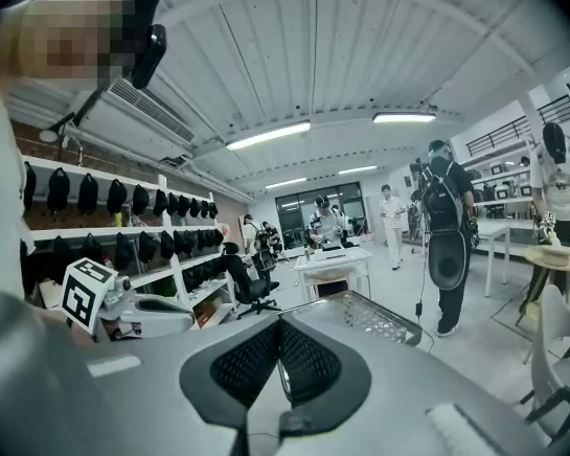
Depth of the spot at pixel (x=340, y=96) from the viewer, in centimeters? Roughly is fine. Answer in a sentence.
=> Seen from the camera, the spot at pixel (x=340, y=96) lies at a depth of 179 centimeters.
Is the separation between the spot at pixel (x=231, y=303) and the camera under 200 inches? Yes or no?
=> Yes.
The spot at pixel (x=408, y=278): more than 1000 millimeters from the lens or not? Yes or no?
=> Yes.
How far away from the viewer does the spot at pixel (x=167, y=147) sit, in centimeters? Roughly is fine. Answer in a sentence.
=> Measured from the camera, the spot at pixel (x=167, y=147) is 167 centimeters away.
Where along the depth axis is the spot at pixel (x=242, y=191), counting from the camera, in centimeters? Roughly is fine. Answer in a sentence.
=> The distance between the lens and the spot at pixel (x=242, y=191) is 447 centimeters.
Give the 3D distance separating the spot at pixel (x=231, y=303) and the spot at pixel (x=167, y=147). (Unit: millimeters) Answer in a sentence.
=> The distance from the spot at pixel (x=231, y=303) to the spot at pixel (x=167, y=147) is 2488 millimeters.
